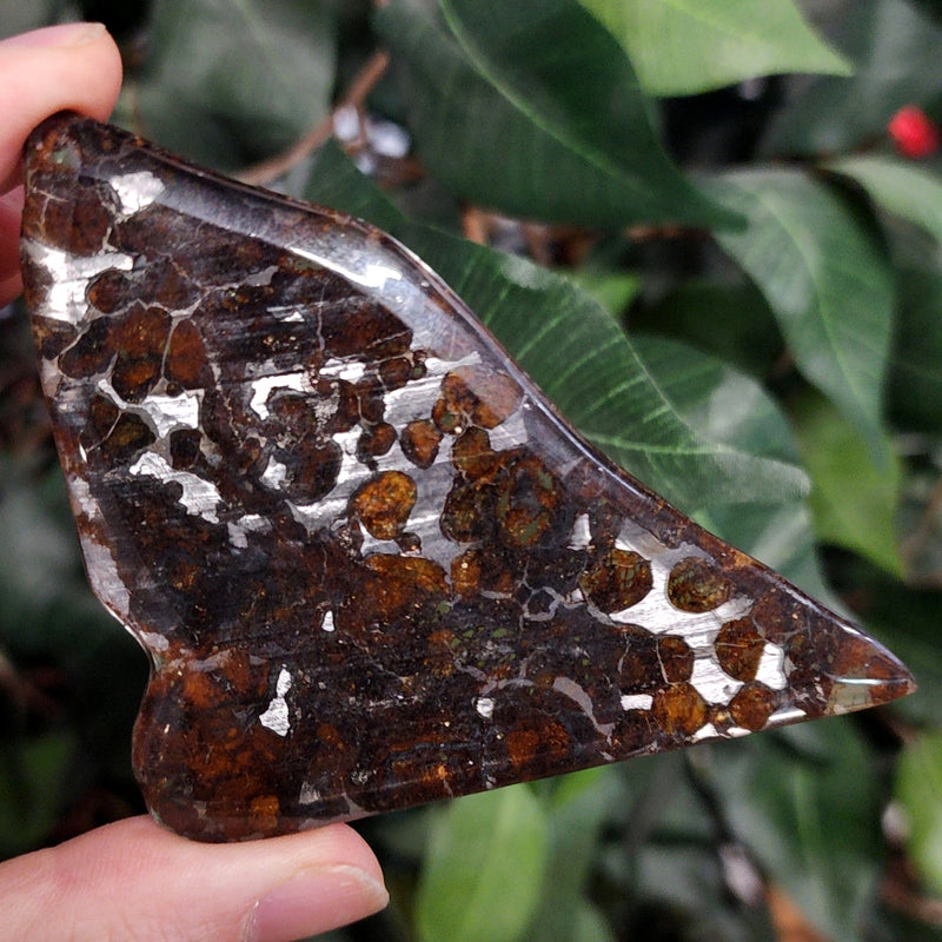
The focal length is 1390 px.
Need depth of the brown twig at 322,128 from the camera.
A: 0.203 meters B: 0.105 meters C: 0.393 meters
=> A
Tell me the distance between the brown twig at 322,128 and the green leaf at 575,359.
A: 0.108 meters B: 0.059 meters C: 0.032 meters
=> B
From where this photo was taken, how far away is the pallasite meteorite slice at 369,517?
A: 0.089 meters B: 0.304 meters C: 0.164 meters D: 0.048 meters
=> C
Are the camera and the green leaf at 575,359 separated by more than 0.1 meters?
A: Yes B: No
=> A
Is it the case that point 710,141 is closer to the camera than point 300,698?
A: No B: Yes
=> A
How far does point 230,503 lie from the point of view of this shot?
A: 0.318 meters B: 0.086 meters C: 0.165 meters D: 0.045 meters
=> C
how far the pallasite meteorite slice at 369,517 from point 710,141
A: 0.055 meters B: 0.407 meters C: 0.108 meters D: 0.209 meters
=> C
